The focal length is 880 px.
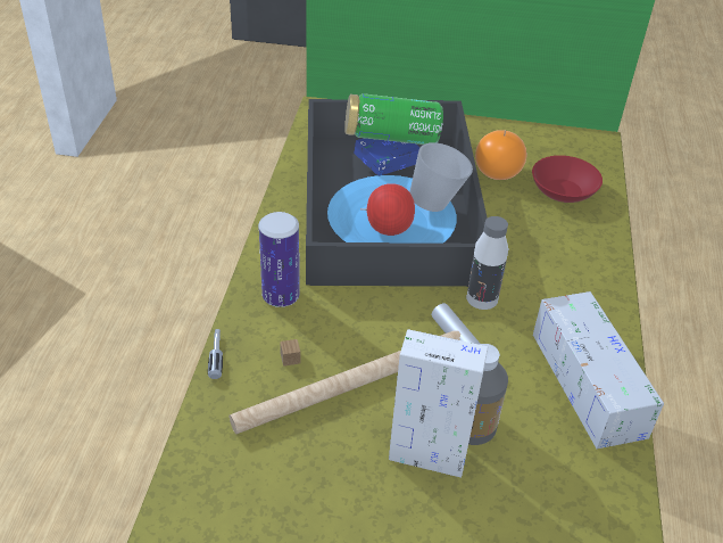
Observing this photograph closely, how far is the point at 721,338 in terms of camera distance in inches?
92.79

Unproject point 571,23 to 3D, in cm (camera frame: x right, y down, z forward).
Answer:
(36.6, -43.3, 154.4)

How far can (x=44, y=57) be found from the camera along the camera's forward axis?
8.526ft

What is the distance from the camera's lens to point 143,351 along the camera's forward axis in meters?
2.233

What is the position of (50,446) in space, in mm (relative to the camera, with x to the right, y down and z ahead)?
(-721, 406, 2003)

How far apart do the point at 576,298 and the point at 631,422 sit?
185 millimetres

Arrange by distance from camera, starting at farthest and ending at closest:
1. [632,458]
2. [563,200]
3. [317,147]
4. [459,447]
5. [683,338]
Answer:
1. [683,338]
2. [317,147]
3. [563,200]
4. [632,458]
5. [459,447]

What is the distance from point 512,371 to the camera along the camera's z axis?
45.38 inches

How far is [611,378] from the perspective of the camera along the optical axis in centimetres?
106.0

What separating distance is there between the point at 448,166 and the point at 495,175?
10.8cm

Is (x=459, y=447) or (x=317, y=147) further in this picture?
(x=317, y=147)

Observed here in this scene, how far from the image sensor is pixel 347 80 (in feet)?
5.533

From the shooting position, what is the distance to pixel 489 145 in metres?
1.417

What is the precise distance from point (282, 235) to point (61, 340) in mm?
1323

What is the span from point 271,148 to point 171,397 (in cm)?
108.4

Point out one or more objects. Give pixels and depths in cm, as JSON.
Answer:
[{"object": "bowl", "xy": [566, 178], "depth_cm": 146.3}, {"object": "box", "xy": [435, 401], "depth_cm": 94.9}, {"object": "block", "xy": [290, 352], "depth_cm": 112.9}]

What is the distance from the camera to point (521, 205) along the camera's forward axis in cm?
141.4

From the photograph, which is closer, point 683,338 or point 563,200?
point 563,200
